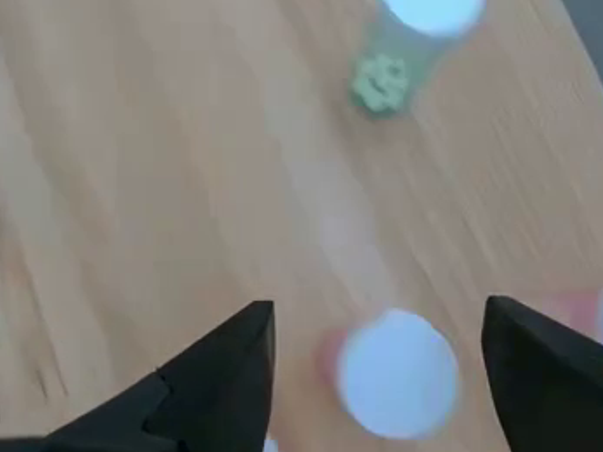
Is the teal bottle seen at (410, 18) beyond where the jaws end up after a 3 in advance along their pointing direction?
no
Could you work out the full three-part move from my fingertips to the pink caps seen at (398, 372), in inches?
right 0.2; down 0.7; forward 0.3
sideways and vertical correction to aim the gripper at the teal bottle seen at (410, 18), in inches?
right 0.4; up 2.2
